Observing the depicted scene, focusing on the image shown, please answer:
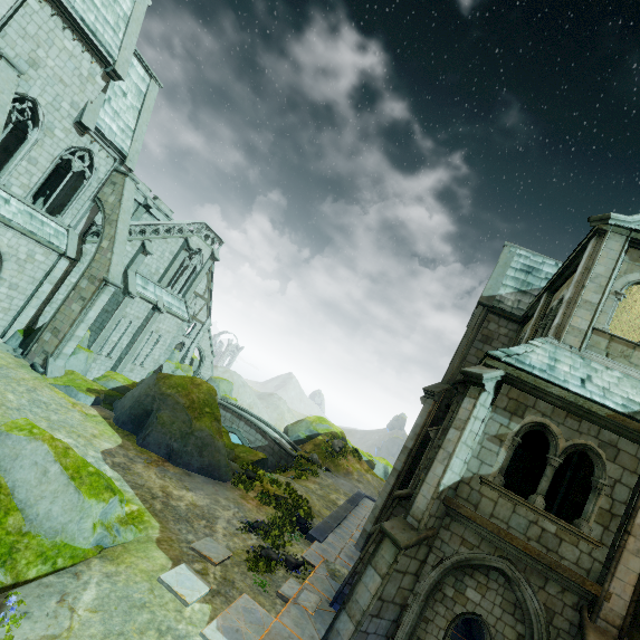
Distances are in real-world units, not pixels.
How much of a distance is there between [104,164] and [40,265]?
22.5 ft

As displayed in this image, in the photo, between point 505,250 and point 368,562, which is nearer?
point 368,562

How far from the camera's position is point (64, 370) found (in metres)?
19.1

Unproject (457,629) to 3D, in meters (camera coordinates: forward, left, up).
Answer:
(13.72, -5.48, -12.35)

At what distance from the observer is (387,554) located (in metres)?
7.89

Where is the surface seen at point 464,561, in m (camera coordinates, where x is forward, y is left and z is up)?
(7.92, -3.30, -5.53)

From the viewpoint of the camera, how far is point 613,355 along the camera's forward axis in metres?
9.41

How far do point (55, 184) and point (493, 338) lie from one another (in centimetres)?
2737

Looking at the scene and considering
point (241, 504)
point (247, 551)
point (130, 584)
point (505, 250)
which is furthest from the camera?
point (505, 250)

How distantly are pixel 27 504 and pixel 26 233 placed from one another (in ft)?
51.7

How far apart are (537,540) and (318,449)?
28.4 m

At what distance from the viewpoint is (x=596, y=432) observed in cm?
803

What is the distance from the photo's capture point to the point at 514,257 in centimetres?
2135

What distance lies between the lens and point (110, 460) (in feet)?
44.1

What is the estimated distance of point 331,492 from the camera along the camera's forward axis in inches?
996

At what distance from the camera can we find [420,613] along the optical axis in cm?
793

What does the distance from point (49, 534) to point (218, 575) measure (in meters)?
4.36

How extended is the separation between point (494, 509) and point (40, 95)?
993 inches

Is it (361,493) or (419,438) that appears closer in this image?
(419,438)

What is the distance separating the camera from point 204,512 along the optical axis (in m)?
13.4

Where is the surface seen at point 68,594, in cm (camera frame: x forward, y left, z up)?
(714, 505, -554)

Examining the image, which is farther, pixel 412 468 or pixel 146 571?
pixel 412 468

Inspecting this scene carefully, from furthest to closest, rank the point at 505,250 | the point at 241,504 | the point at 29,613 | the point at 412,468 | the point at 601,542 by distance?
the point at 505,250 → the point at 412,468 → the point at 241,504 → the point at 601,542 → the point at 29,613
